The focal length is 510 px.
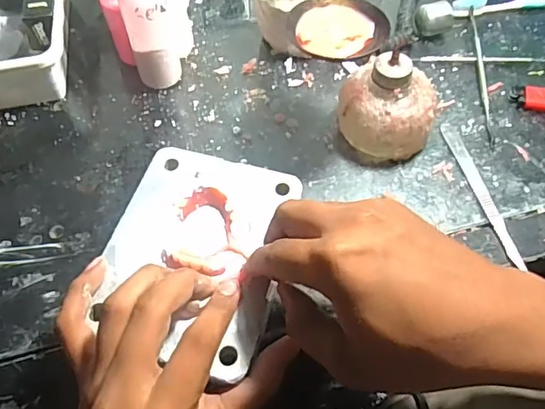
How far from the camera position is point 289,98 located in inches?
17.49

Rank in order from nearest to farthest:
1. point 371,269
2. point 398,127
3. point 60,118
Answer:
point 371,269 → point 398,127 → point 60,118

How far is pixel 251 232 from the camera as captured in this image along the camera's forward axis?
1.120ft

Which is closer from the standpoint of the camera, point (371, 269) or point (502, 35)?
point (371, 269)

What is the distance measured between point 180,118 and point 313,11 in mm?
150

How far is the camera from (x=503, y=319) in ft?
0.782

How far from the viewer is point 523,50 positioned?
468mm

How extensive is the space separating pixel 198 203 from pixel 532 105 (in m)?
0.292

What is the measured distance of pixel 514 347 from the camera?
23.7 cm

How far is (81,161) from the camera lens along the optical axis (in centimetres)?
41.4

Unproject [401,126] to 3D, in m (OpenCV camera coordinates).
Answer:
(0.096, -0.059, 0.375)

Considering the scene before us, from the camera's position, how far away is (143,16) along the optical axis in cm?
38.1

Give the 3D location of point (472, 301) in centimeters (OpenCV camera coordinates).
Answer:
(9.1, 4.3, 24.0)

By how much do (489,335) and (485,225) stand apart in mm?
159

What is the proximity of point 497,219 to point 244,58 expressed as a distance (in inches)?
10.27

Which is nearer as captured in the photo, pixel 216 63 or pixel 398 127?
pixel 398 127

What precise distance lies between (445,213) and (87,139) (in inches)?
11.57

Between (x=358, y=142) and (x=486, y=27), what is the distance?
0.697 ft

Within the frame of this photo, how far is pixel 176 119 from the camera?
435 millimetres

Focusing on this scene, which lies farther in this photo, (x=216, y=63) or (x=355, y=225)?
(x=216, y=63)

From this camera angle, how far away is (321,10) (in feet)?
1.164

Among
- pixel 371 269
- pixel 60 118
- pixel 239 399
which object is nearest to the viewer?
pixel 371 269

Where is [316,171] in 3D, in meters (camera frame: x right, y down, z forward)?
(0.035, -0.028, 0.403)
